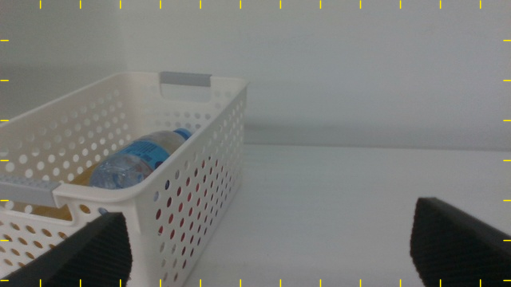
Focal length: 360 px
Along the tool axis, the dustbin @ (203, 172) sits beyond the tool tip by 19.1 cm.
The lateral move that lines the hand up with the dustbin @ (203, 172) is 5.0 cm to the left.
